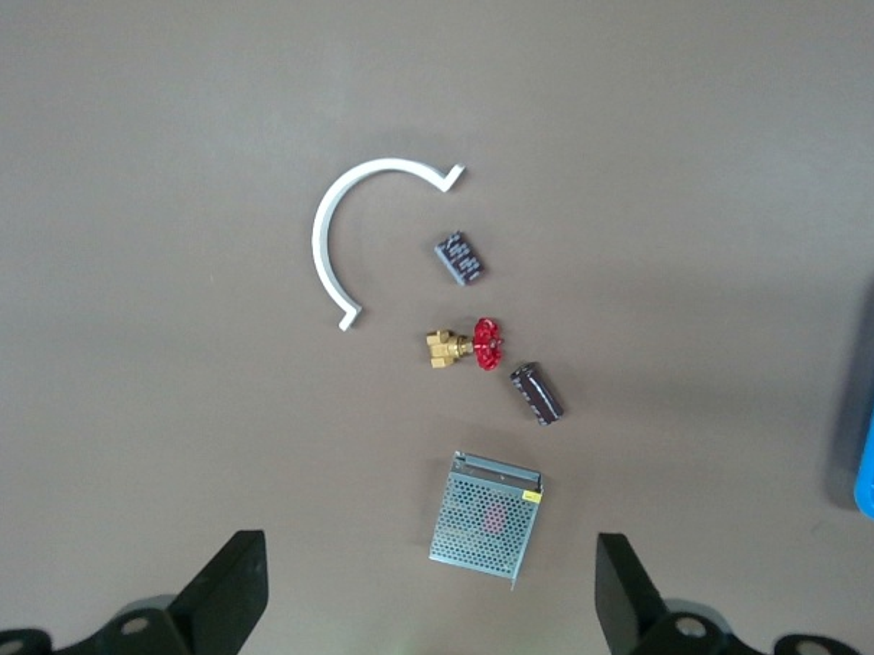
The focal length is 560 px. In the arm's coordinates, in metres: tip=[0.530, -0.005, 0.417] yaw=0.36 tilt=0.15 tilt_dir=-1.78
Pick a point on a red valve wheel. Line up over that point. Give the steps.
Red valve wheel: pixel (488, 354)
Where the gripper would land: (488, 330)
Offset right in the picture ≈ 0.000 m
Offset up in the picture ≈ -0.022 m
Picture right, in the arm's axes = (cos(yaw), sin(yaw)) = (cos(0.36), sin(0.36)) = (0.936, 0.352)
Picture up, in the arm's axes = (-sin(yaw), cos(yaw)) = (-0.352, 0.936)
Move = offset right × picture right + offset up × picture up = 0.000 × (0.936, 0.352) + (-0.022) × (-0.352, 0.936) = (0.008, -0.021) m
Target = tip + move = (0.530, -0.005) + (0.008, -0.021) = (0.538, -0.026) m
Distance to move = √(0.008² + (-0.021)²) = 0.022 m
Lined up before moving (within 0.02 m)? 0.022 ≥ 0.02, so no
